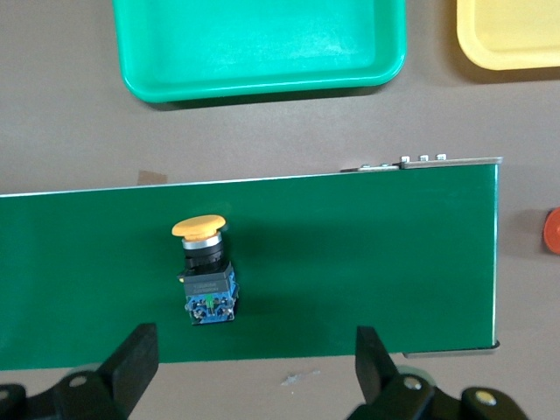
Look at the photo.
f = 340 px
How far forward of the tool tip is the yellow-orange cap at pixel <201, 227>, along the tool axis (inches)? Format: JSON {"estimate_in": 3.3}
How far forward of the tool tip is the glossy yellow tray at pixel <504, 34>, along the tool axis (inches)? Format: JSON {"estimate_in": 6.6}
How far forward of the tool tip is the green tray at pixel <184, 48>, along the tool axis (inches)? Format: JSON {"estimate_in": 7.1}
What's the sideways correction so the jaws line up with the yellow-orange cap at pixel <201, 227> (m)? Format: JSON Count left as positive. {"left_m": 0.046}
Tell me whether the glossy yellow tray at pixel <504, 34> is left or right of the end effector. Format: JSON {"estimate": "right"}
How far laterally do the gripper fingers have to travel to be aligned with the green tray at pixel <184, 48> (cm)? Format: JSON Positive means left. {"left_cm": 8.0}
